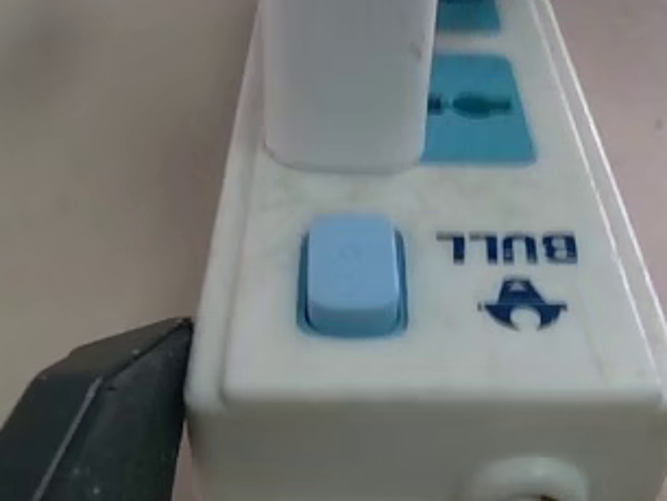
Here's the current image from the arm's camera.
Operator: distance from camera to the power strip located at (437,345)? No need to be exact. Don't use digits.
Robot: nine centimetres
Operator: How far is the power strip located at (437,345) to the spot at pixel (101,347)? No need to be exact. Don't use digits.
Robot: four centimetres
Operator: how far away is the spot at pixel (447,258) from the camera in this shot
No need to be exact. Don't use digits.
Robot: eleven centimetres
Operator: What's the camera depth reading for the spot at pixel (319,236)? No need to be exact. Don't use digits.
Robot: ten centimetres
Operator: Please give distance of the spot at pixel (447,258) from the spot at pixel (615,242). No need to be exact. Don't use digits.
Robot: two centimetres
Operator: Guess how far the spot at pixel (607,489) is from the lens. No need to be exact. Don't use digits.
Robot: ten centimetres
